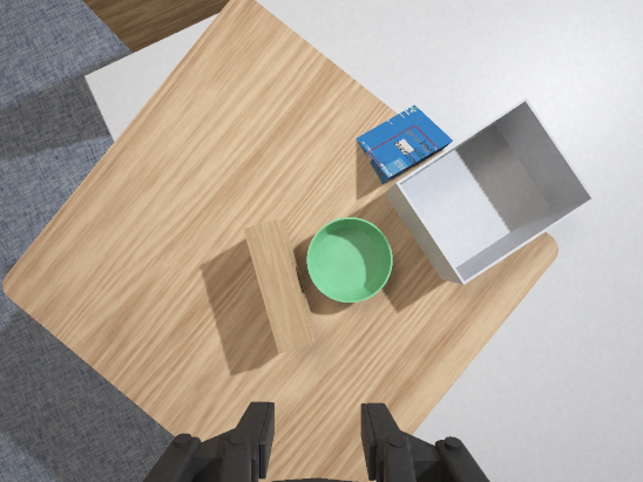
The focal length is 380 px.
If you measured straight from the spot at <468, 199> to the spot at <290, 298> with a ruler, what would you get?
219 mm
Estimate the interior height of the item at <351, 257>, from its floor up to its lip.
29 mm
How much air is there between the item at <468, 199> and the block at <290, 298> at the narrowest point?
112 mm
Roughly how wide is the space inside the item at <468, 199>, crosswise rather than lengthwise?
106 mm
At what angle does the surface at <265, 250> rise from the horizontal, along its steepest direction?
0°
